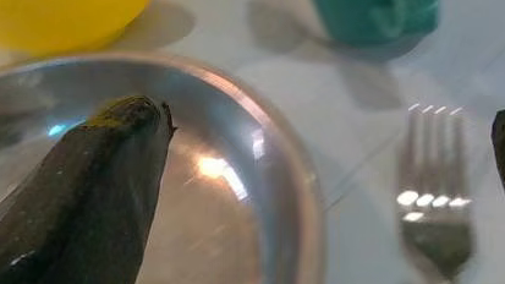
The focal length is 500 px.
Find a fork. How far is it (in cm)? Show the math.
Position in the image: (437, 219)
Opposite edges: (406, 247), (471, 245)
Span in pixels = √((471 − 406)² + (247 − 245)²) = 65 px
Real span ≈ 2.0 cm
Depth = focal length × real span / span in pixels = 500 × 2.0 / 65 = 15.4 cm
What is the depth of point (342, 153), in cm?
19.3
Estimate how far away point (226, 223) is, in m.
0.162
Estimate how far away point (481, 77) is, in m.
0.224
